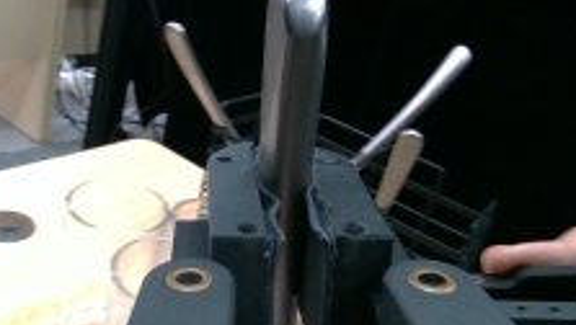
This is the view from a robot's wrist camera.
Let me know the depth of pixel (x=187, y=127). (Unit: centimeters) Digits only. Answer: 166
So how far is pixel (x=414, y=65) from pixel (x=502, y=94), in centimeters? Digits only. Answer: 18
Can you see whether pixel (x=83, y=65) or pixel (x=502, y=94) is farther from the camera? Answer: pixel (x=83, y=65)
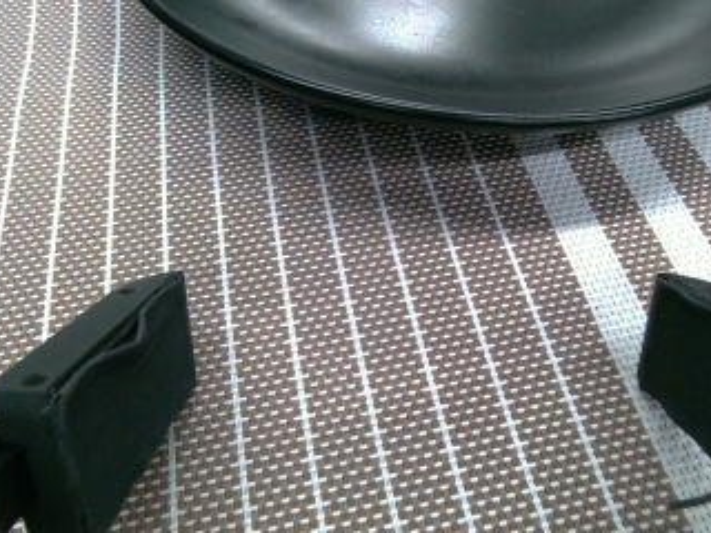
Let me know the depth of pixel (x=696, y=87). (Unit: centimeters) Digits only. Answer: 10
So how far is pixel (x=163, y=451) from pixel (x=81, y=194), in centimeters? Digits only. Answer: 7
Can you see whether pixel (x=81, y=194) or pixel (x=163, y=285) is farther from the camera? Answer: pixel (x=81, y=194)
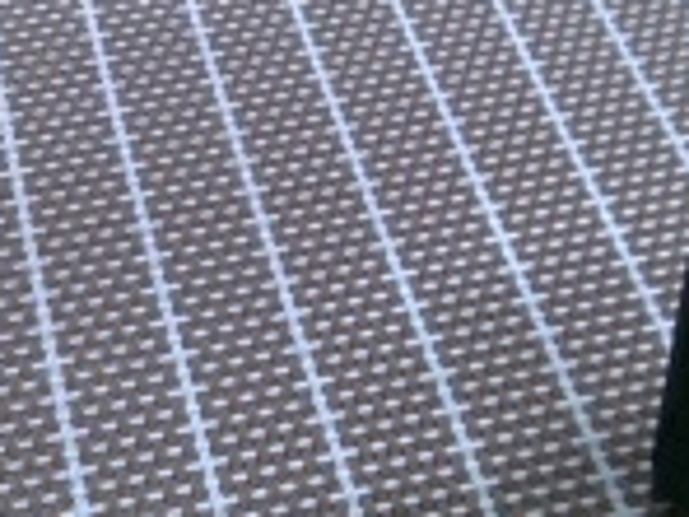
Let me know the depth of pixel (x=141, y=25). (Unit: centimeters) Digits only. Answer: 12
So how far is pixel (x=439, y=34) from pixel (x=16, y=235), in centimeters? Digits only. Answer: 6
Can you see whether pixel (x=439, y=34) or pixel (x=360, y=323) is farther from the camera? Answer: pixel (x=439, y=34)
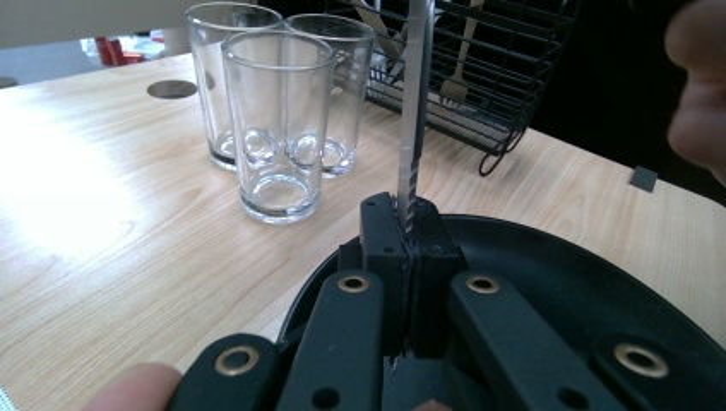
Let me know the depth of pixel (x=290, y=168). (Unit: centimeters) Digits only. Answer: 23
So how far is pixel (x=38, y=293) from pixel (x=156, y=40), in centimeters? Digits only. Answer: 241
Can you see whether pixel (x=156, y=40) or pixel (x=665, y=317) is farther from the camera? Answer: pixel (x=156, y=40)
